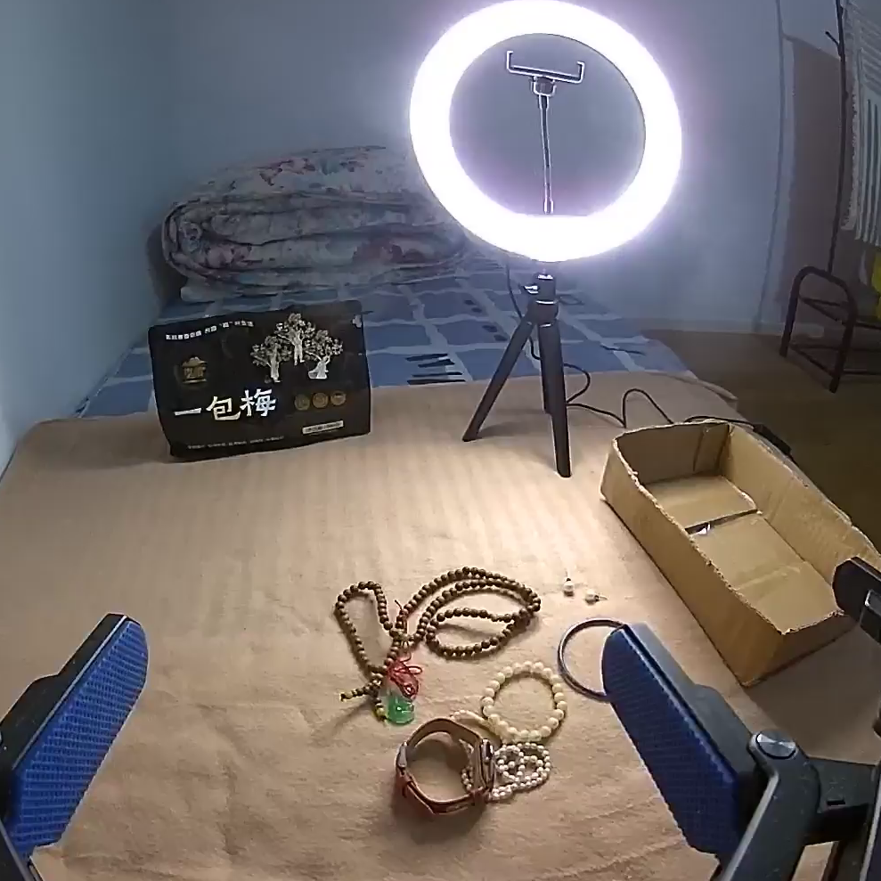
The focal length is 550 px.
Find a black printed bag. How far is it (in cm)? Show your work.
Pixel: (260, 387)
Edge pixels: (154, 393), (367, 367)
Size in pixels = √((367 - 154)² + (393 - 367)²) = 215 px
Actual size ≈ 23.6 cm
Depth = focal length · actual size / size in pixels = 550 · 23.6 / 215 = 60.4 cm
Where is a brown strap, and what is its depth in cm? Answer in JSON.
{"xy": [444, 765], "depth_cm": 29.5}
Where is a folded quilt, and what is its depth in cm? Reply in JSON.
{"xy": [296, 217], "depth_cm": 114.1}
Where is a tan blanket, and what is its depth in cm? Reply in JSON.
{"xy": [233, 547], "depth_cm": 47.5}
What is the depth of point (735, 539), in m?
0.427
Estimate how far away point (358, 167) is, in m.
1.109
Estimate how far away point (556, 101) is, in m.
0.401
